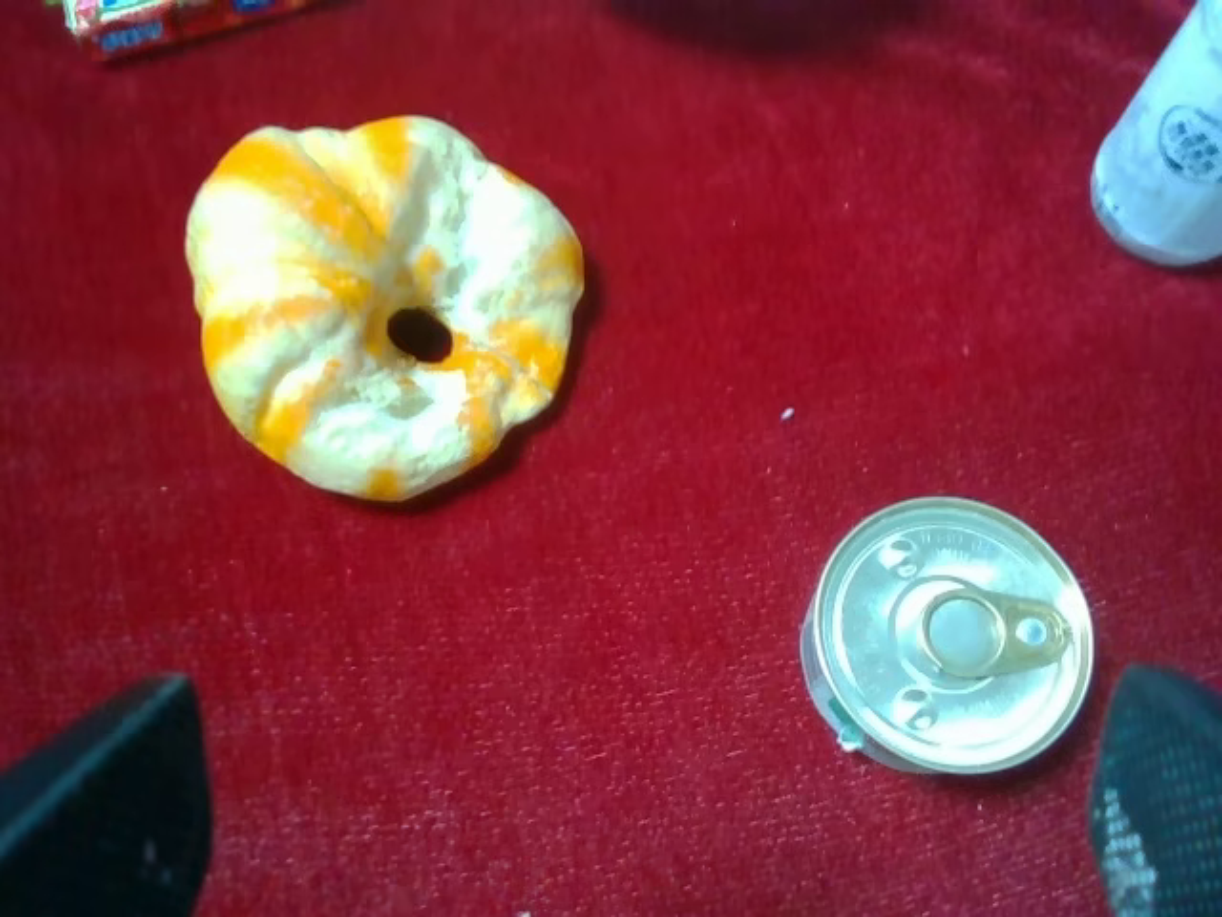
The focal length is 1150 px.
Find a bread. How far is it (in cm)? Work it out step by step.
Position in the image: (386, 304)
Endpoints: (201, 326), (581, 294)
Span in the image = √((581 − 201)² + (326 − 294)²) = 381 px
Physical span ≈ 10.1 cm
Depth = focal length × physical span / span in the image = 1150 × 10.1 / 381 = 30.5 cm
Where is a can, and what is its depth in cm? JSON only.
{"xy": [948, 635], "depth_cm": 27.6}
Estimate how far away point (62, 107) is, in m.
0.363
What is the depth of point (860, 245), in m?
0.352
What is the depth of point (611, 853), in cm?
29.1
